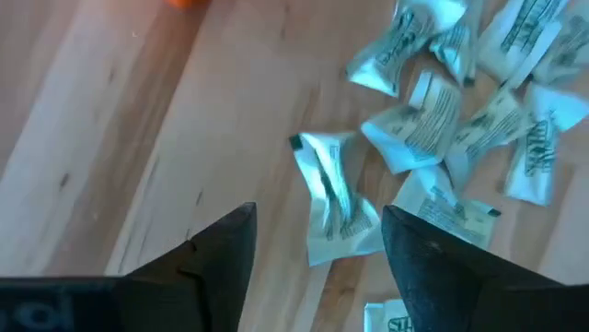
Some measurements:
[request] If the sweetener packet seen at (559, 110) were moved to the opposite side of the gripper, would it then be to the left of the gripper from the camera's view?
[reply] yes
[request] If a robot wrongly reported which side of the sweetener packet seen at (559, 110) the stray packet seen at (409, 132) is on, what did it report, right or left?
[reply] right
